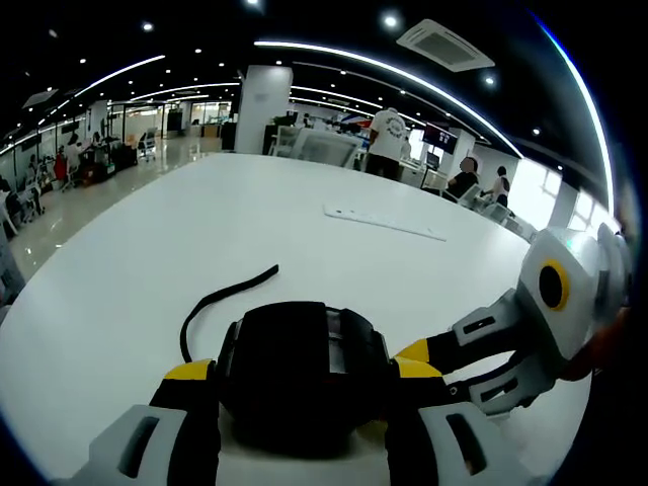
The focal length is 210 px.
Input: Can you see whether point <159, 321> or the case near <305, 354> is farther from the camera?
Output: point <159, 321>
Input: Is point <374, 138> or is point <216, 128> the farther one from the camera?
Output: point <216, 128>
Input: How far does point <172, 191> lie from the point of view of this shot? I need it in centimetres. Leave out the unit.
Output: 37
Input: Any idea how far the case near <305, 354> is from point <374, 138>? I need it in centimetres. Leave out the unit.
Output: 296
